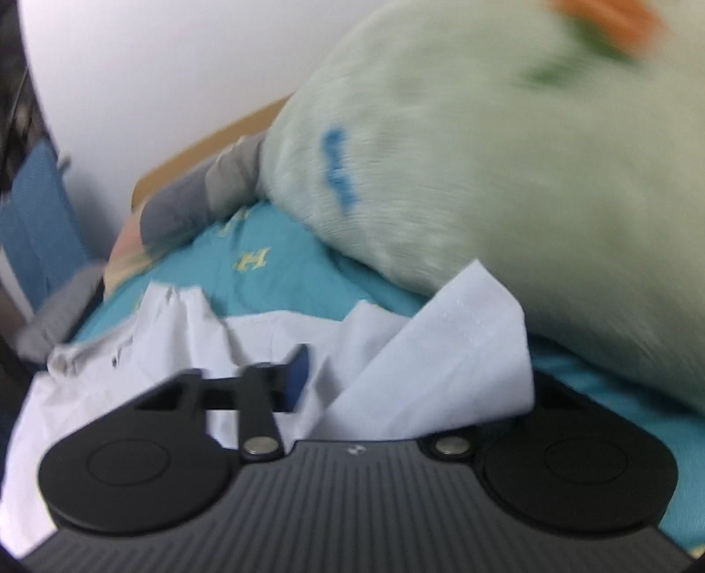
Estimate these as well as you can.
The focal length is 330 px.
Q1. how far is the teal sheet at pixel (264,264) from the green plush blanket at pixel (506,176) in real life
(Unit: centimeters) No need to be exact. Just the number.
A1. 30

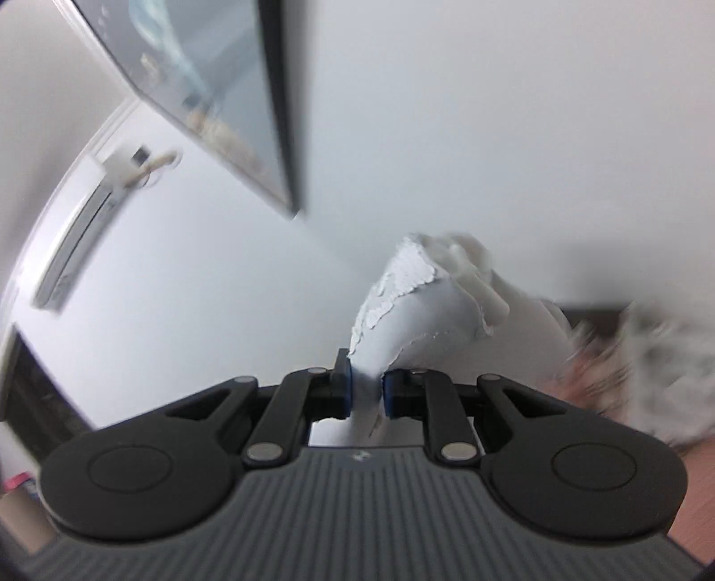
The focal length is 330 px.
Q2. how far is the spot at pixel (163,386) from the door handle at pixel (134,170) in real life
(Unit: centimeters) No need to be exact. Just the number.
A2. 108

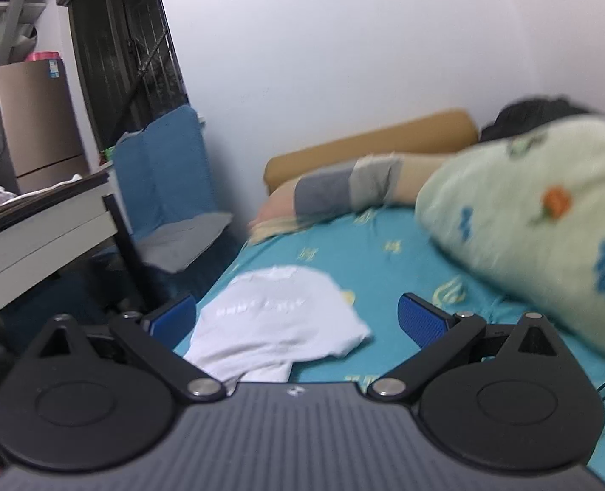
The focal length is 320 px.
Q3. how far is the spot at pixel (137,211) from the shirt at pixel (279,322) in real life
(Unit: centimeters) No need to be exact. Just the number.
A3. 144

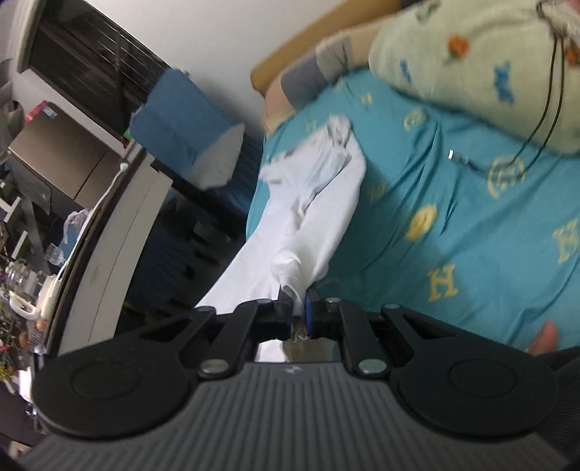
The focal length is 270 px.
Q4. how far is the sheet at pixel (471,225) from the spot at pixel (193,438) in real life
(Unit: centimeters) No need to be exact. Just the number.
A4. 40

